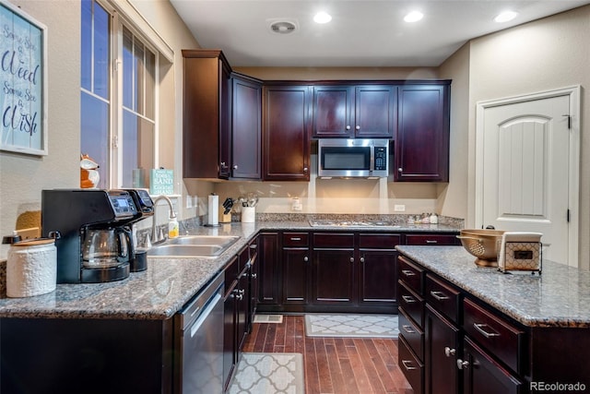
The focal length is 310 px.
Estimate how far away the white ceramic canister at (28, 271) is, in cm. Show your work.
Edges: (31, 239), (31, 296)
Actual span ~ 18.9 cm
Apparent span = 296 - 239 = 57 px
Depth = focal length * actual span / apparent span = 310 * 18.9 / 57 = 102.8 cm
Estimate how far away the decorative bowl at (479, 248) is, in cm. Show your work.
Edges: (458, 237), (502, 237)
Actual span ~ 21.8 cm
Apparent span = 502 - 458 = 44 px
Depth = focal length * actual span / apparent span = 310 * 21.8 / 44 = 153.6 cm
